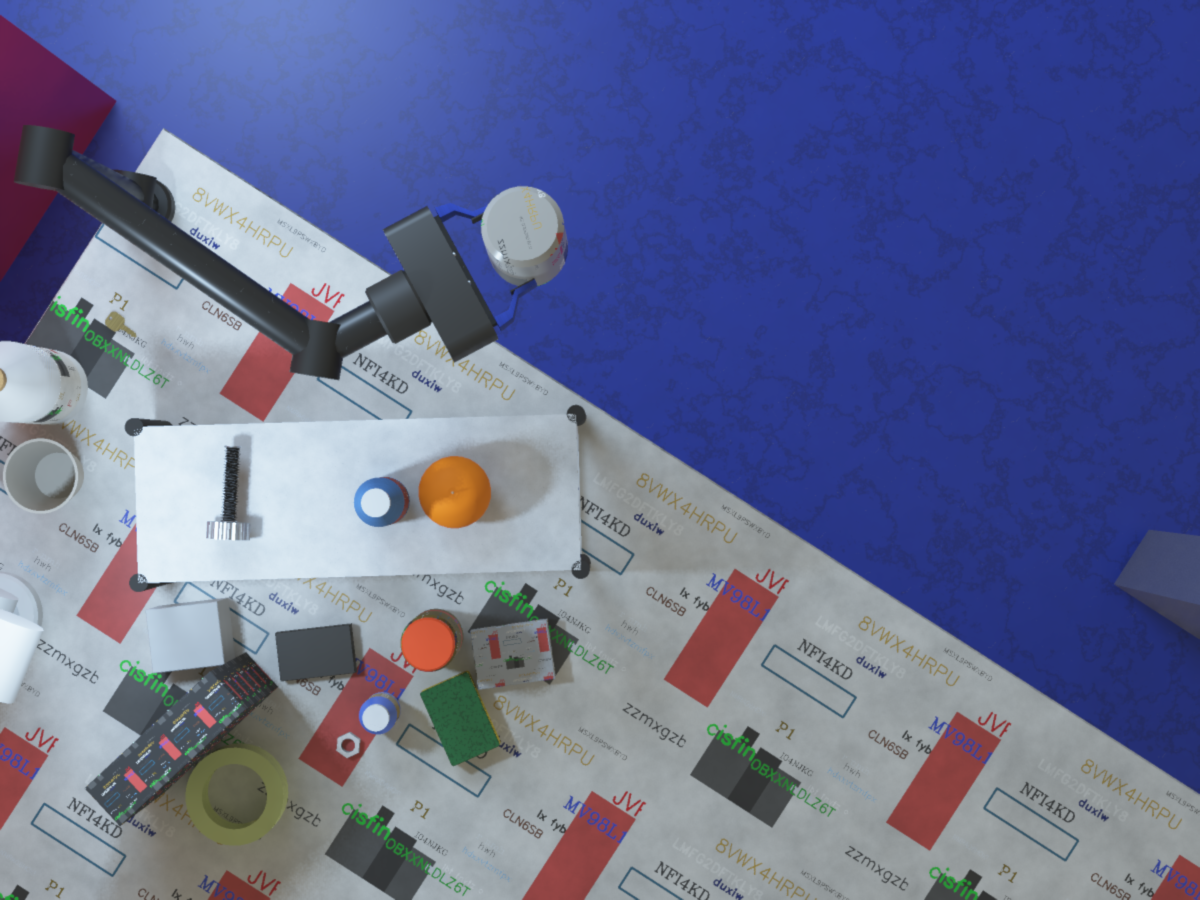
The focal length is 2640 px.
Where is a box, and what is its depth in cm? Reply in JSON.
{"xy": [190, 635], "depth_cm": 302.5}
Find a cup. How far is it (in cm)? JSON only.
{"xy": [42, 476], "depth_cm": 311.5}
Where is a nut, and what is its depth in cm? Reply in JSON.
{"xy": [341, 748], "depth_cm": 310.3}
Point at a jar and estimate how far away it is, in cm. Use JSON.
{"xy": [525, 235], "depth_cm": 268.8}
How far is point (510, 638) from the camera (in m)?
3.091
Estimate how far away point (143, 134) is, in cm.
397.9
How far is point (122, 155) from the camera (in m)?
3.979
